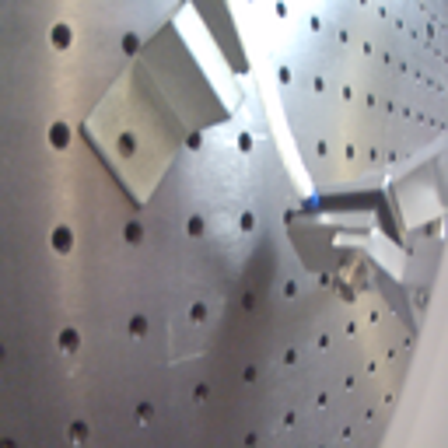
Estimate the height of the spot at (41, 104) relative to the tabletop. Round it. 0 cm.
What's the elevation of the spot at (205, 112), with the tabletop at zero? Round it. 2 cm.
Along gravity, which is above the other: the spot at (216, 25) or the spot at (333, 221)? The spot at (333, 221).
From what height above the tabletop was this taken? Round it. 12 cm.
